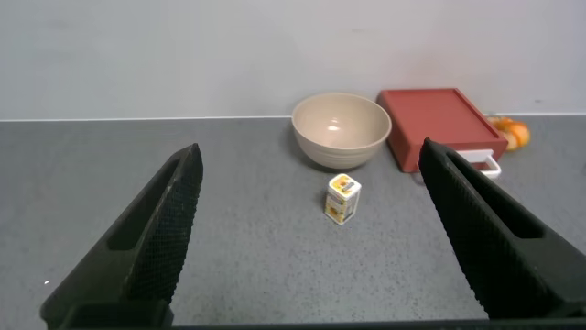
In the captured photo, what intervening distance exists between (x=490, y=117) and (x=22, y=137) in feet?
3.80

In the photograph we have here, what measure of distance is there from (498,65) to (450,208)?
77.8 centimetres

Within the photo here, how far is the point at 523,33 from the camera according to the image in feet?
2.11

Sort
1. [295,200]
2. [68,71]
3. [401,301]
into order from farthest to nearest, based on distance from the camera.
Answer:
[68,71], [295,200], [401,301]

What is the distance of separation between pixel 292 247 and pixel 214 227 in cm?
14.2

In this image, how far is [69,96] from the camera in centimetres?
72.2

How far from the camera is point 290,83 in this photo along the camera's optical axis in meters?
0.71

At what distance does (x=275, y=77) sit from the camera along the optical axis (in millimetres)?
701

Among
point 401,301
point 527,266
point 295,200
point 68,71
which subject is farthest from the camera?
point 68,71

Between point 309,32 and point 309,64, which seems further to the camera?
point 309,64

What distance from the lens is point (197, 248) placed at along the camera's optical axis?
489 millimetres

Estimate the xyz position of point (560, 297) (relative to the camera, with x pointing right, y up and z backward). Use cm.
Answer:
(5.6, -2.7, -6.0)

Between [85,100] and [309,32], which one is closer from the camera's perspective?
[309,32]

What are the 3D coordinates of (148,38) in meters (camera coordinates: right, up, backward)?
(-0.300, 0.271, -0.636)

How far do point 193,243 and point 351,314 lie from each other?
0.896ft

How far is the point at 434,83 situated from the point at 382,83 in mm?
129

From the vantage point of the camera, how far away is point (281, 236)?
50.8 cm

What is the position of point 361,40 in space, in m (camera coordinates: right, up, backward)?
(0.162, 0.270, -0.647)

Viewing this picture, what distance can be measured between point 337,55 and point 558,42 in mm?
496

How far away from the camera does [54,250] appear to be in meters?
0.49

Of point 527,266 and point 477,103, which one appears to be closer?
point 527,266

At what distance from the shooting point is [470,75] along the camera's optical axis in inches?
27.78

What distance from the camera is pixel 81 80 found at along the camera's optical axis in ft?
2.28
